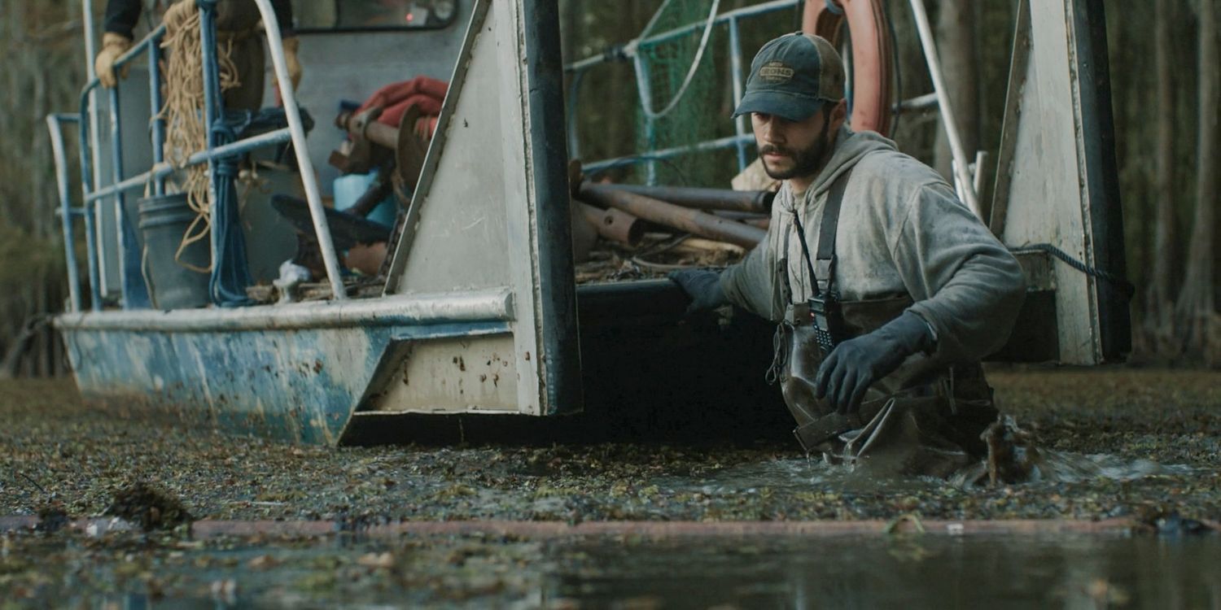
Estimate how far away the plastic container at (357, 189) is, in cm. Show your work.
Opposite edges: (332, 198), (395, 198)
Real span ≈ 30.2 cm
Span in pixels = 395 − 332 = 63 px
Focal length ≈ 1600 px
Distance from the camera = focal length × real span ÷ span in pixels = 1600 × 30.2 ÷ 63 = 767.0 cm
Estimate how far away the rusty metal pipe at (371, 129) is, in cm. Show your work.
Opposite edges: (336, 119), (398, 138)
Real span ≈ 30.6 cm
Span in pixels = √((398 − 336)² + (138 − 119)²) = 65 px
Distance from the camera = focal length × real span ÷ span in pixels = 1600 × 30.6 ÷ 65 = 753.2 cm
